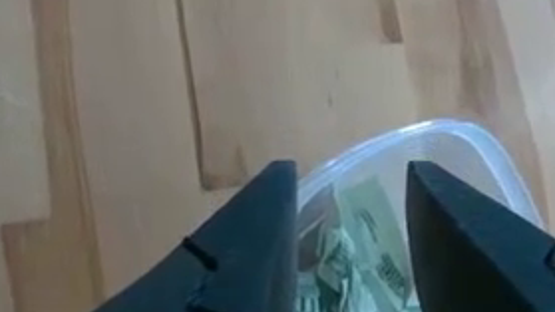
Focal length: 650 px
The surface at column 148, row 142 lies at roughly 7.8 inches from the camera.
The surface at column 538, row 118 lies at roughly 10.6 inches from the camera.
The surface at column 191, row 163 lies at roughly 8.0 inches from the camera.
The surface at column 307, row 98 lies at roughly 8.7 inches from the camera.
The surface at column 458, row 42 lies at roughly 10.0 inches from the camera.
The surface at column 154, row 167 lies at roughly 7.8 inches from the camera.
